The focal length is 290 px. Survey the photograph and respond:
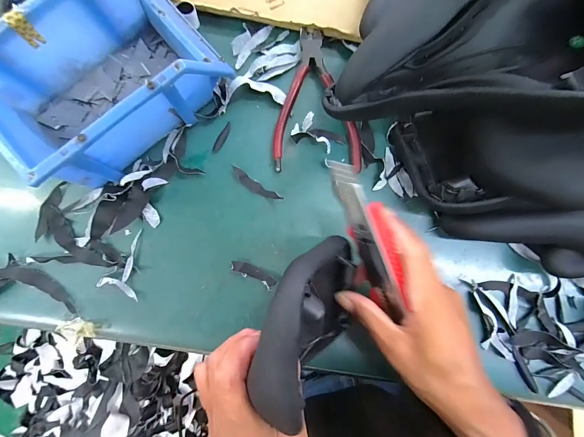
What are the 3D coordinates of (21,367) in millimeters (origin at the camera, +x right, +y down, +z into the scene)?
(-847, 466, 903)

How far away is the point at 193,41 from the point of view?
0.258 m

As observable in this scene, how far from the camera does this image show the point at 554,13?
0.683ft

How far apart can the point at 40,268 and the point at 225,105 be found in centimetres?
23.3

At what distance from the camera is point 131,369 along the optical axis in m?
0.788

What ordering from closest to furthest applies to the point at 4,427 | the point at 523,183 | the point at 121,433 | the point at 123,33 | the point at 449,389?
the point at 449,389 → the point at 523,183 → the point at 123,33 → the point at 121,433 → the point at 4,427

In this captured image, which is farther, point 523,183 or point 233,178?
point 233,178

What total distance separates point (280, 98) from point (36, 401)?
1155 millimetres

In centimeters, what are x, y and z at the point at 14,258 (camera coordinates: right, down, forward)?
(-25.8, 3.7, 26.8)

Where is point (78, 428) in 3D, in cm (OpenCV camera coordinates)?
(-56.3, 55.6, 76.2)

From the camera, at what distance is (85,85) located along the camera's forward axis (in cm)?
28.4

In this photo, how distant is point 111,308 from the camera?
0.269 metres

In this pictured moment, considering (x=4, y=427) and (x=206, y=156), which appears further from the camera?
(x=4, y=427)

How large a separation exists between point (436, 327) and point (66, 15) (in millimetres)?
369

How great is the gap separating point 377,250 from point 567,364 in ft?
0.772

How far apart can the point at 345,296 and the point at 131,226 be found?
21.1 centimetres

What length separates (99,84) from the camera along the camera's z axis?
28.7 centimetres

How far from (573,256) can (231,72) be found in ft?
1.134

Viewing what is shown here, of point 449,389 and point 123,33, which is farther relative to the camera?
point 123,33

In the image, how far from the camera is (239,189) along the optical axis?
0.283 m

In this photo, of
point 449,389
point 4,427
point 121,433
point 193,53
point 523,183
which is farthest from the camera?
point 4,427

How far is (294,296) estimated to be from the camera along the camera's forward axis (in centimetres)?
15.2

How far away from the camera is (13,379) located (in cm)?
90.1
